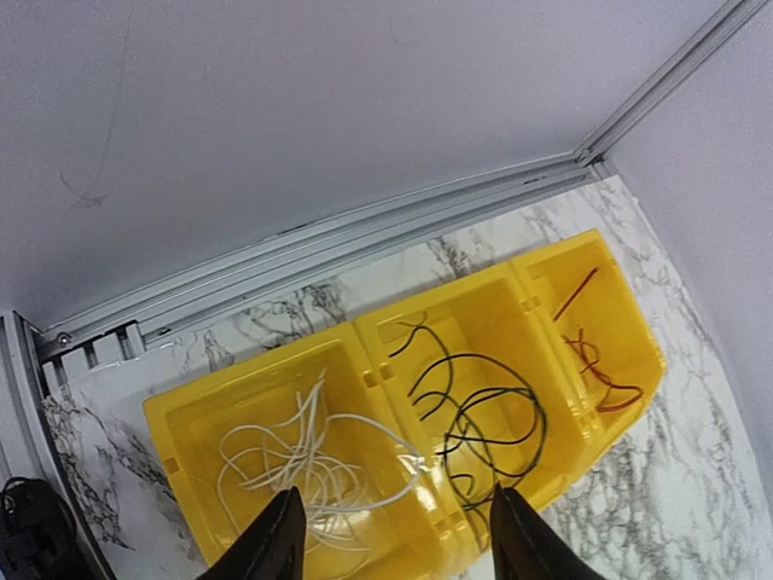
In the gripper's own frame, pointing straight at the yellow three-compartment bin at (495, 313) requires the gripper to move down.
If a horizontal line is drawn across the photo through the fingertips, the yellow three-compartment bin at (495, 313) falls above it.
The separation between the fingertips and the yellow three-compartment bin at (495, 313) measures 21.0 cm.
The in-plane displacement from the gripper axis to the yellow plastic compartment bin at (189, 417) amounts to 10.7 cm to the left and 4.7 cm down.
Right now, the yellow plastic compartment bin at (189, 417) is 14.2 cm from the gripper tips.
